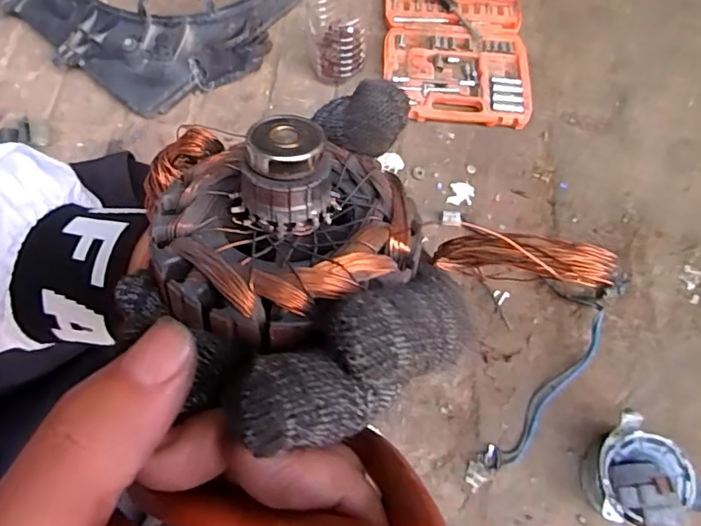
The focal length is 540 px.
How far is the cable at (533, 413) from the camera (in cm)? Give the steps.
Endpoints: (604, 325), (469, 488)
Real size ≈ 28.5 cm
Size in the image = √((604 - 469)² + (488 - 325)²) = 212 px
Depth = focal length · real size / size in the image = 540 · 28.5 / 212 = 72.6 cm
